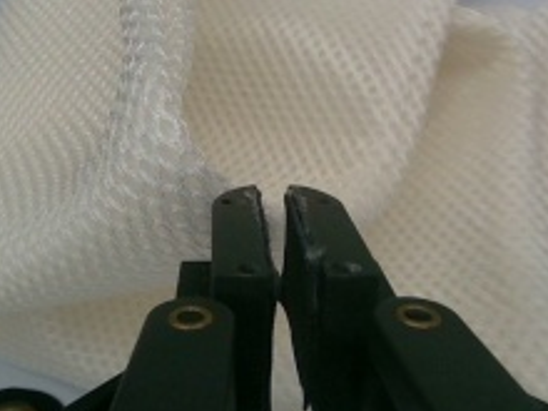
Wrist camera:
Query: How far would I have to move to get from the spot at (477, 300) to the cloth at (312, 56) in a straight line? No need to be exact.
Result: About 102 millimeters.
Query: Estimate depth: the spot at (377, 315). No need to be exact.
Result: About 73 millimeters.
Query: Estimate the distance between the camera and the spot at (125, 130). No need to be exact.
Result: About 121 millimeters.
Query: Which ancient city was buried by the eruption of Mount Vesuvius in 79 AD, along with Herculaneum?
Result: Pompeii was buried by that eruption.
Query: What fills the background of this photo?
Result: Loosely folded, off-white mesh fabric fills most of the background.
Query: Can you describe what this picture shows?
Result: A black two-fingered gripper is held with its fingers nearly together in front of rumpled white mesh fabric.
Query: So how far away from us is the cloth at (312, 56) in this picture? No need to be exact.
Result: About 202 millimeters.
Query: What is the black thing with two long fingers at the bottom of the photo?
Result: It is the gripper that the camera is mounted with.
